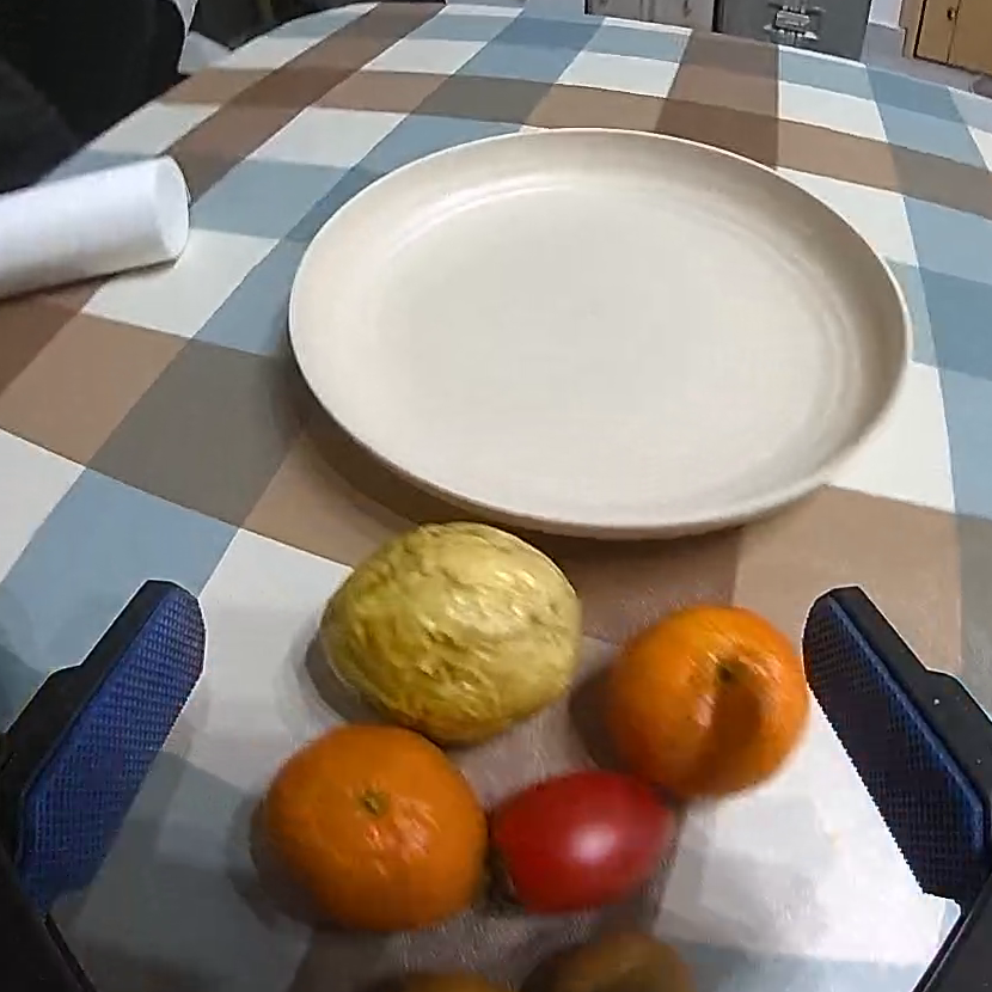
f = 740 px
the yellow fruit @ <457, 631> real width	0.04 m.
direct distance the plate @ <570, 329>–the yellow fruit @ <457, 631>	0.14 m.
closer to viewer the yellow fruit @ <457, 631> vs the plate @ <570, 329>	The yellow fruit.
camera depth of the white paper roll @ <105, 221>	0.27 m.
